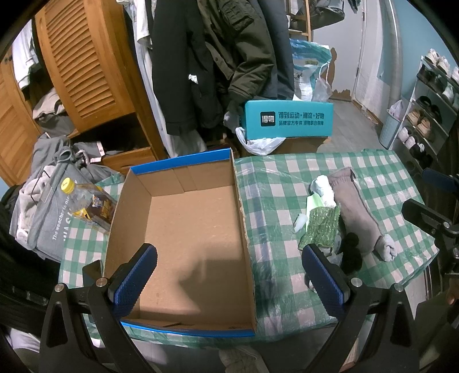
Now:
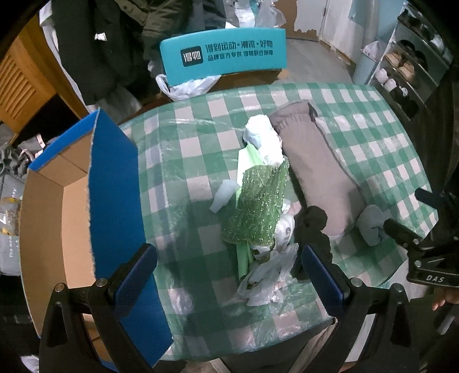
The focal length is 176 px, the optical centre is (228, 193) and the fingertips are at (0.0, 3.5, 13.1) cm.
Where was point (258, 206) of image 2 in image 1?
[323, 227]
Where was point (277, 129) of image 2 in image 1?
[331, 185]
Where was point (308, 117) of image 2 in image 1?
[350, 178]
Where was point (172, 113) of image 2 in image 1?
[262, 163]
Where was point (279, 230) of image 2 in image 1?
[335, 241]
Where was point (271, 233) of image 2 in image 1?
[331, 242]
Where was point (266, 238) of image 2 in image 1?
[328, 244]
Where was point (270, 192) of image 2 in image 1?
[330, 220]
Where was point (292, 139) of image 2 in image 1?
[340, 192]
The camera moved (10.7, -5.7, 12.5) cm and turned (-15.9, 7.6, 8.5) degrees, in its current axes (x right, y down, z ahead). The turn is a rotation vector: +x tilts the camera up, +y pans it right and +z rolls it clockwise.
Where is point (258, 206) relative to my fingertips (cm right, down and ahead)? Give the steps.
Match in image 1: (323, 227)
Lens distortion: too large to triangulate
Estimated depth: about 18.7 cm
Right of the camera = (x - centre x) * depth / focal length = (258 - 228) * 18.7 / 176 = 3.2 cm
Down from the camera = (y - centre y) * depth / focal length = (206 - 193) * 18.7 / 176 = 1.4 cm
From the fingertips = (right, down, depth) - fingertips = (3.2, 1.4, 18.7) - (0.0, 3.5, 13.1) = (3.2, -2.1, 5.6) cm
Between the fingers? no
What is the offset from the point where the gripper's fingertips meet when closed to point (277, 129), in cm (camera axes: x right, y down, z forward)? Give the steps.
Match in image 1: (331, 185)
Lens distortion: too large to triangulate
Estimated depth: about 23.7 cm
Right of the camera: about 7.2 cm
Down from the camera: about -9.3 cm
From the fingertips = (right, down, depth) - fingertips = (7.2, -9.3, 23.7) - (0.0, 3.5, 13.1) = (7.2, -12.8, 10.6) cm
Between the fingers? no
